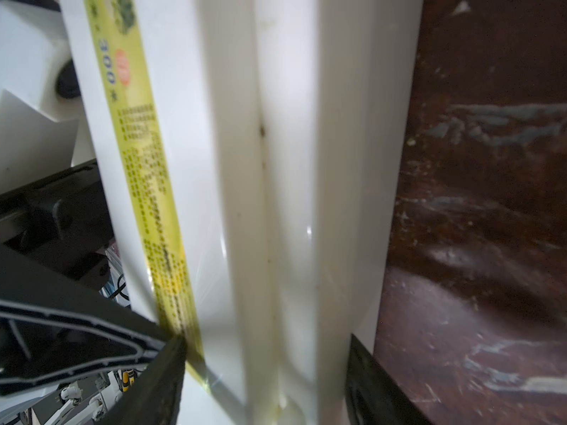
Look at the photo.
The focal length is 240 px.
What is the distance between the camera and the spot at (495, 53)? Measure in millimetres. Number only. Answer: 82
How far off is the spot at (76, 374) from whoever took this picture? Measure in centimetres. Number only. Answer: 9.5
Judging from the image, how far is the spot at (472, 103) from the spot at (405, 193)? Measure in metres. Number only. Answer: 0.037
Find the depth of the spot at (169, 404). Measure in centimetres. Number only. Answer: 7.3
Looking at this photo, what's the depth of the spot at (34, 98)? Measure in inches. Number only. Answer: 3.0
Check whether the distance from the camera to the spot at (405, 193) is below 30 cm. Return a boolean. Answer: True
